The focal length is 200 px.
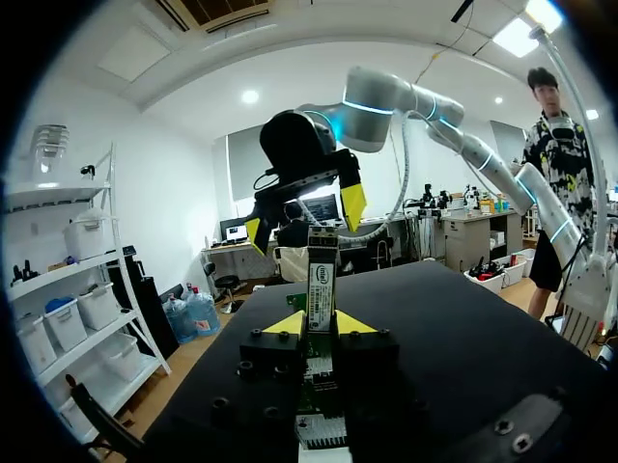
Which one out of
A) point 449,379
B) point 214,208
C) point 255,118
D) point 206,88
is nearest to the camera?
point 449,379

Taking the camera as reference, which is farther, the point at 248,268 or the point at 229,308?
the point at 248,268

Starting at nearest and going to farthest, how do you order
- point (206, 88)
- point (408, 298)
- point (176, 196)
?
point (408, 298) < point (206, 88) < point (176, 196)

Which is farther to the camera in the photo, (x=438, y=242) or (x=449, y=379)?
(x=438, y=242)

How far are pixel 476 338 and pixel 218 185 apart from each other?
11.981 feet

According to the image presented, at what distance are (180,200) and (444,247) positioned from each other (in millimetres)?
3260

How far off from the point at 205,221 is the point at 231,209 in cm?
56.3

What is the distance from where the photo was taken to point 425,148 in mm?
2697

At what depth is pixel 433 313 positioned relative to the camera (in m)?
0.370

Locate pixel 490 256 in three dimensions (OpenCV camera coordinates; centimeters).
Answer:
(182.6, 21.6, 158.7)

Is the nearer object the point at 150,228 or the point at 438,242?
the point at 150,228

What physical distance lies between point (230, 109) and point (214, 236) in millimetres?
1928

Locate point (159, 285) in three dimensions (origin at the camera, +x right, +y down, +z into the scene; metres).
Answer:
(-1.671, 0.518, 1.612)

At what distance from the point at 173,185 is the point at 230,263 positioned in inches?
63.56

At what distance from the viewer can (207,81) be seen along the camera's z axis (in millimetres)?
1420

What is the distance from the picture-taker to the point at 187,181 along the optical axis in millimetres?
2344

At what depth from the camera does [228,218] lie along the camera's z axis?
3182 mm

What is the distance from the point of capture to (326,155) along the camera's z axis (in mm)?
233

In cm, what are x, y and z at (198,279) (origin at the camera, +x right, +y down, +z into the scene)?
(-159.6, 57.7, 232.1)

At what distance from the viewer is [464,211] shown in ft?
6.193

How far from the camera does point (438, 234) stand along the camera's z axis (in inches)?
82.91

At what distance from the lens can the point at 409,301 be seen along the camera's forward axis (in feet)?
1.485

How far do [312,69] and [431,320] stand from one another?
244.2cm
